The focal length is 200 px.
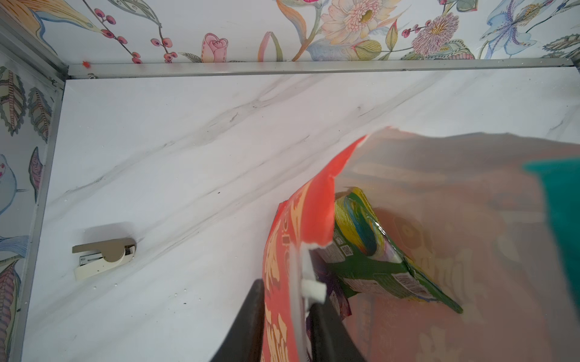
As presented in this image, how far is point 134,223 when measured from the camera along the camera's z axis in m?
0.292

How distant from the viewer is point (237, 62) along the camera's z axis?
1.282ft

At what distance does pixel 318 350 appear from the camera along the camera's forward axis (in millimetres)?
66

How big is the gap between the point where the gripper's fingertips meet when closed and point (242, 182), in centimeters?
24.4

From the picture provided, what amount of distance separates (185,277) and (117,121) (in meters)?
0.257

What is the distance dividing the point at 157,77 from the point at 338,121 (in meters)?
0.329

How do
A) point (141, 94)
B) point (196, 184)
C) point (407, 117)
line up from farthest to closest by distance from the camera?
point (407, 117), point (141, 94), point (196, 184)

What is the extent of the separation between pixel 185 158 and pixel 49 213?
0.189m

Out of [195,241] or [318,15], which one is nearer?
[195,241]

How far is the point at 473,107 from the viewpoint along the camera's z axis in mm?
424

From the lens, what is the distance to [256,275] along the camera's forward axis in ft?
0.962

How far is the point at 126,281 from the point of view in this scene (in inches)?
10.75

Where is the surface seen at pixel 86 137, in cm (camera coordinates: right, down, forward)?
(-31.1, -5.7, 31.5)

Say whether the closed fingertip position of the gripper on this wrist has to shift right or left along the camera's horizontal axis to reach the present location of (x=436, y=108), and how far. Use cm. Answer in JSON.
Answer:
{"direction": "right", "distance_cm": 30.3}

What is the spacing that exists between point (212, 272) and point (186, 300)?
4.5 centimetres

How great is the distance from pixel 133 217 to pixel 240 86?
262 millimetres

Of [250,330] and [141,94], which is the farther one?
[141,94]

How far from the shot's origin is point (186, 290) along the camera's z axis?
0.279 metres

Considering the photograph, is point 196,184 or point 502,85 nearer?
point 196,184

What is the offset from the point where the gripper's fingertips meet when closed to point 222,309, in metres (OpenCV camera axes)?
(-0.088, 0.120, 0.183)

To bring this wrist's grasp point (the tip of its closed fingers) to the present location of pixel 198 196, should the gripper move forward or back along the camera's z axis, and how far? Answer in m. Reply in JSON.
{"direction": "forward", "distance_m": 0.216}

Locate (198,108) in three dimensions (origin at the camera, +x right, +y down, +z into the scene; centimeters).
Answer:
(-15.1, -10.9, 34.9)

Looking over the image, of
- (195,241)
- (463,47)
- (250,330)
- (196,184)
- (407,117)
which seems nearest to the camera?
(250,330)

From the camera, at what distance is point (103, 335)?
10.10 inches

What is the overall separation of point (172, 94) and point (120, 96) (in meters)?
0.081

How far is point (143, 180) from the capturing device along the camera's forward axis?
1.010 ft

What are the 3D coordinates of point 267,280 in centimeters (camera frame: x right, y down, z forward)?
(-0.9, 4.4, 9.2)
